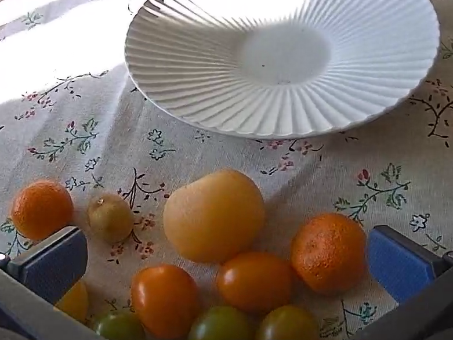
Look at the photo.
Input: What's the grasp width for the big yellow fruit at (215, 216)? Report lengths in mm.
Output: 49 millimetres
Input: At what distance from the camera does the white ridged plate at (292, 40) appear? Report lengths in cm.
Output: 30.8 centimetres
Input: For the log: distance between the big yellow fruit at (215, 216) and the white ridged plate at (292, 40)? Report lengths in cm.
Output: 16.5 centimetres
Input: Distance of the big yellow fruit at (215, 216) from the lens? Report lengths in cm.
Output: 19.2 centimetres
